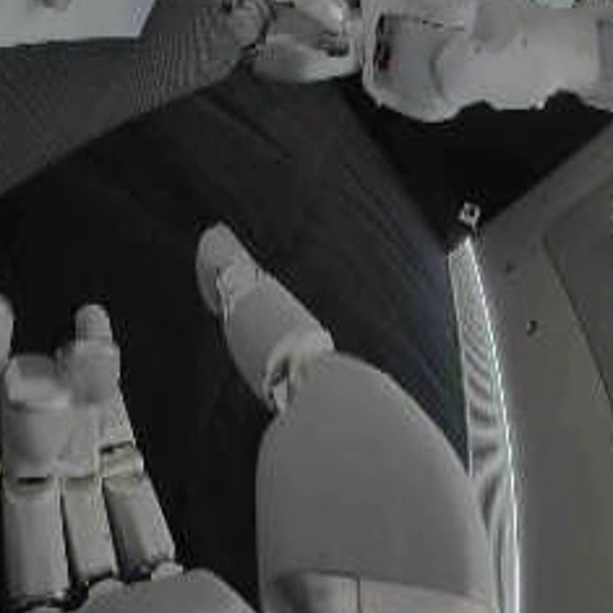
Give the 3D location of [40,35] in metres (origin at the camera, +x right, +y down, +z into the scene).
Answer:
(-0.169, -0.167, 0.177)

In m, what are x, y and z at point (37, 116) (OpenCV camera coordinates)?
(-0.223, -0.149, 0.237)

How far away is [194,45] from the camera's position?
0.478 metres

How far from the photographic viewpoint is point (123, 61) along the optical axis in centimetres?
32.4

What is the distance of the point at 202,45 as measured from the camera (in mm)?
503

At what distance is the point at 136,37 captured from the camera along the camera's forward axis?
0.314 meters

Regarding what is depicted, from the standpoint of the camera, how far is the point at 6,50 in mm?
157

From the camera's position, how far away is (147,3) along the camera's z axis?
284 mm

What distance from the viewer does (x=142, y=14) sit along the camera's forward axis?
0.944 ft

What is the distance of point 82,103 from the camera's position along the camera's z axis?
0.296 metres

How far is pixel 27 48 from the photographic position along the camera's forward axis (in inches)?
6.91
